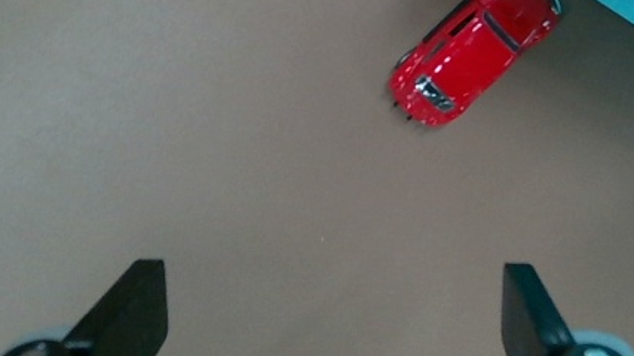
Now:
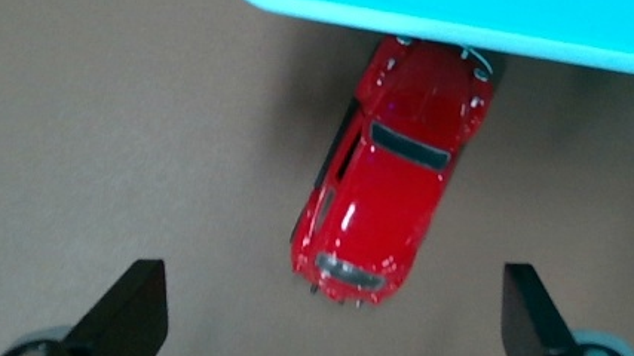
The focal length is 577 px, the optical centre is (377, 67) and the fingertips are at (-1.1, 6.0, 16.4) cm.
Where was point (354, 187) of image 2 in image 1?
[459, 43]
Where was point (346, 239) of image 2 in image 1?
[441, 73]
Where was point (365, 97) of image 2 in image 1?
out of view
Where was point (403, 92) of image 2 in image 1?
out of view
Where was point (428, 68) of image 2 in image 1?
out of view
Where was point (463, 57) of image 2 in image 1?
out of view
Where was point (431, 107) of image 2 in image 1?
[520, 15]
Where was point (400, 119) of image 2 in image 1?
[501, 14]
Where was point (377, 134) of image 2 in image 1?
[486, 17]
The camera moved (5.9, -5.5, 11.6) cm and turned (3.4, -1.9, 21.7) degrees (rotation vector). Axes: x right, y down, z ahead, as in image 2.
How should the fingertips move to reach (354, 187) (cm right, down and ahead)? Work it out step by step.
In image 1: (459, 43)
Lens distortion: small
Without the rotation = (459, 43) rotated by (-3.4, 1.9, -21.7) degrees = (470, 44)
Parallax in y = 44 − 187 = -143 px
Pixels from centre = 44 − 67 = -23 px
Depth = (focal length × move down − pixels from centre × move ahead) / parallax = (577 × (-5.5) − (-23) × 11.6) / (-143) = (-3173.5 − (-266.8)) / (-143) = -2906.7 / (-143) = 20.3 cm
Right of the camera = (x − centre x) × depth / focal length = (354 − 377) × 20.3 / 577 = -0.8 cm
Down from the camera = (y − centre y) × depth / focal length = (187 − 67) × 20.3 / 577 = 4.2 cm
From the fingertips = (right, down, depth) − fingertips = (-0.8, 4.2, 20.3) − (-1.1, 6.0, 16.4) = (0.3, -1.8, 3.9) cm
Between the fingers? no
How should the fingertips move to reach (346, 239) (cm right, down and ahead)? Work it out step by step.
In image 1: (441, 73)
Lens distortion: small
Without the rotation = (441, 73) rotated by (-3.4, 1.9, -21.7) degrees = (464, 79)
Parallax in y = 79 − 239 = -160 px
Pixels from centre = 79 − 67 = 12 px
Depth = (focal length × move down − pixels from centre × move ahead) / parallax = (577 × (-5.5) − 12 × 11.6) / (-160) = (-3173.5 − 139.2) / (-160) = -3312.7 / (-160) = 20.7 cm
Right of the camera = (x − centre x) × depth / focal length = (346 − 377) × 20.7 / 577 = -1.1 cm
Down from the camera = (y − centre y) × depth / focal length = (239 − 67) × 20.7 / 577 = 6.2 cm
From the fingertips = (right, down, depth) − fingertips = (-1.1, 6.2, 20.7) − (-1.1, 6.0, 16.4) = (0.0, 0.2, 4.3) cm
Between the fingers? no
